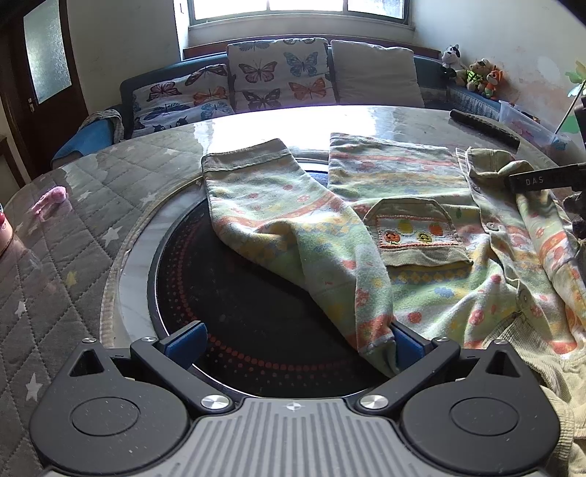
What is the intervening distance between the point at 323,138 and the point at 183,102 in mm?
1412

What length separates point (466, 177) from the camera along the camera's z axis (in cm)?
26.6

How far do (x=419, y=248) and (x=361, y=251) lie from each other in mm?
57

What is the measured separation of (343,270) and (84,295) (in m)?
0.21

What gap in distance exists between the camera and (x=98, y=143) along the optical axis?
1044 mm

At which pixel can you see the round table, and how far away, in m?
(92,206), 0.266 m

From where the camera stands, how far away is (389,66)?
4.554 ft

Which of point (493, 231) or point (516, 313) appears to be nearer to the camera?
point (516, 313)

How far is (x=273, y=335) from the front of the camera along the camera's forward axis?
16.1 centimetres

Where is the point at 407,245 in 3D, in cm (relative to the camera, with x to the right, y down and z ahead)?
(8.5, -1.0, 19.6)

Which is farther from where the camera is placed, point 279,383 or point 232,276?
point 232,276

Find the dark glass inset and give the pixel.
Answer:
(234, 312)

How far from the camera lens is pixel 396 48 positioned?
1.35 metres

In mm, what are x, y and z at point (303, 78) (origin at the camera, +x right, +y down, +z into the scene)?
(48, -1080, 1381)

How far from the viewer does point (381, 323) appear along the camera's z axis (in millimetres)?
136

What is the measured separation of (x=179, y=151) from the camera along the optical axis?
0.34 meters

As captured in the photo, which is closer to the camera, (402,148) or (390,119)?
(402,148)

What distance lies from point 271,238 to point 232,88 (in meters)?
1.59

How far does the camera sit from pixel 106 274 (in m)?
0.19
